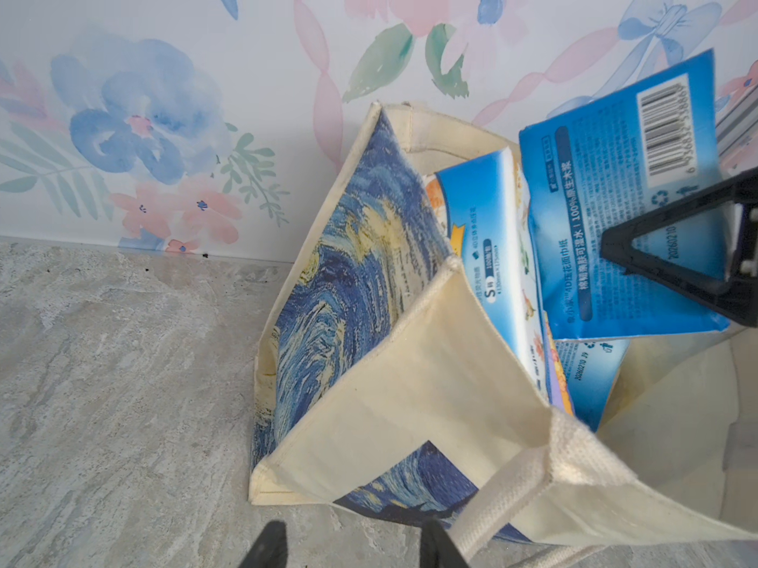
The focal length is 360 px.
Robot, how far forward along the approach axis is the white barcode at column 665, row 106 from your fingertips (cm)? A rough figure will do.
15 centimetres or so.
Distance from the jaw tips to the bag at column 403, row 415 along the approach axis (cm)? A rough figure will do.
9 centimetres in the pointing direction.
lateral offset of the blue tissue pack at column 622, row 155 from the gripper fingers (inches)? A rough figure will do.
Estimate: 6 inches to the right.
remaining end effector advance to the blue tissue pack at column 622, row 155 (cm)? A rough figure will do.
About 16 centimetres along the axis.
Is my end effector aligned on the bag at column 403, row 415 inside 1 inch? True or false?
false
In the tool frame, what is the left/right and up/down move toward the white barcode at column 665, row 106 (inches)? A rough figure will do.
To line the gripper up with the white barcode at column 665, row 106 in its own frame, it should move 6 inches to the right and 4 inches up.
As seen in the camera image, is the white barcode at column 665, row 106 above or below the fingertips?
The white barcode at column 665, row 106 appears above the fingertips in the camera image.
